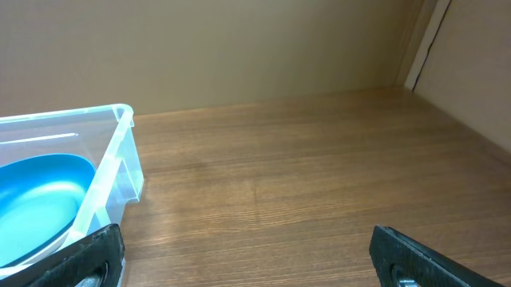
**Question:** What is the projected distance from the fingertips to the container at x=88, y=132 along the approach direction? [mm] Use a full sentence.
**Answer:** The gripper's remaining advance to be level with the container at x=88, y=132 is 311 mm.

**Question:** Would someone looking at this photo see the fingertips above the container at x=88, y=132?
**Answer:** No.

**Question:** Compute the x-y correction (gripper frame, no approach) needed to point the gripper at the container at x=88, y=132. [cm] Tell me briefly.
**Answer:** Move 26.9 cm left and 8.7 cm down.

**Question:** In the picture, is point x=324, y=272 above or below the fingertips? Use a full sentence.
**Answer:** In the picture, point x=324, y=272 is below the fingertips.

